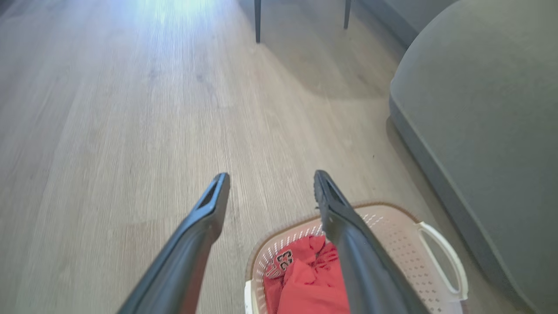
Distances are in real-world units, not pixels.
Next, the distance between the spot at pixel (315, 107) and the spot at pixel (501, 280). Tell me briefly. I'd say 0.576 m.
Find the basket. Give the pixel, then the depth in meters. (392, 226), 0.389 m
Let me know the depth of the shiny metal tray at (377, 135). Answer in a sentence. I don't see any shiny metal tray in this image.
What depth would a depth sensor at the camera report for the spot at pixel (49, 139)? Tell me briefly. Estimated at 0.619 m.
